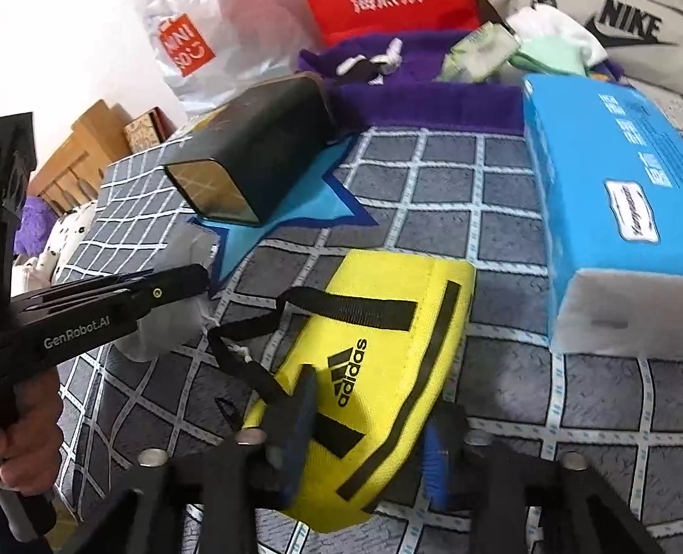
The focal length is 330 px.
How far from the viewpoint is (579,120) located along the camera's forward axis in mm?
107

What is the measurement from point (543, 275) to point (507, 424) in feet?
0.239

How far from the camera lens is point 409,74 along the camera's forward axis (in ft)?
0.988

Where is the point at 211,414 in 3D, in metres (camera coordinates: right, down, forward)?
(-0.066, 0.068, 0.145)

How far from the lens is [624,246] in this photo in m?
0.069

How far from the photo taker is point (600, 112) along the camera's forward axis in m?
0.104

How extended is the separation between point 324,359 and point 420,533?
0.248 ft

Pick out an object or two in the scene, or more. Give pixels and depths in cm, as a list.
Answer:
- blue tissue pack (636,206): 7.2 cm
- tin (256,158): 19.8 cm

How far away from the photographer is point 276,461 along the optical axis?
7.1 centimetres

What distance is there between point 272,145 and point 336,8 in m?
0.321

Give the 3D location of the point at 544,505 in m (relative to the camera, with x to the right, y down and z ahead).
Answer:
(0.049, 0.057, 0.055)

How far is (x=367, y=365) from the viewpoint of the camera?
0.106 metres

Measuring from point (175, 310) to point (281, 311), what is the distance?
6.7cm

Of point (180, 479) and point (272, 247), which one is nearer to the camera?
point (180, 479)

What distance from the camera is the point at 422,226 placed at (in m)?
0.174

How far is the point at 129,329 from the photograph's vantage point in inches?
4.44

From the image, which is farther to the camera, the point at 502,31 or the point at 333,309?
the point at 502,31

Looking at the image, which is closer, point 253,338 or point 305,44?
point 253,338
